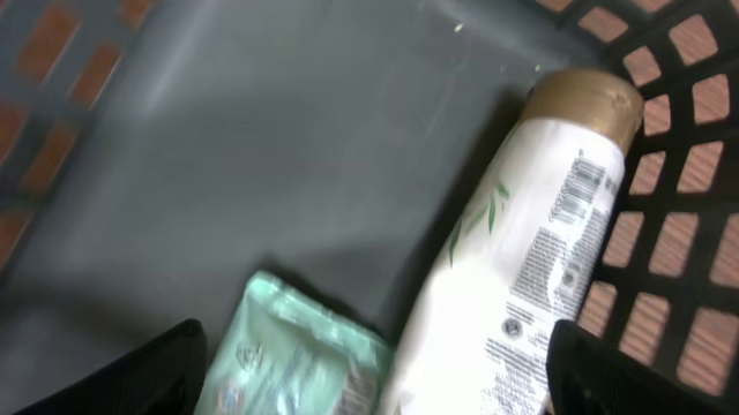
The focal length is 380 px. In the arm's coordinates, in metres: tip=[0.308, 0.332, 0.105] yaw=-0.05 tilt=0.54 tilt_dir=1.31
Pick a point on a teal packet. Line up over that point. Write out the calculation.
Teal packet: at (301, 363)
Going straight down, the gripper lands at: (346, 290)
Error right in the picture ~ -0.020 m
Error up in the picture ~ -0.027 m
Picture right, in the arm's axes = (cos(yaw), sin(yaw)) = (cos(-0.05), sin(-0.05)) = (0.999, -0.050)
Picture up, in the arm's axes = (-sin(yaw), cos(yaw)) = (0.050, 0.999)
Move = error right * picture right + error up * picture up = -0.020 * (0.999, -0.050) + (-0.027) * (0.050, 0.999) = (-0.021, -0.026) m
Goal = tip + move = (0.308, 0.332) + (-0.021, -0.026) = (0.287, 0.306) m
Length of the move = sqrt((-0.021)**2 + (-0.026)**2) = 0.033 m
Lined up before moving (within 0.02 m)? 0.033 >= 0.02, so no
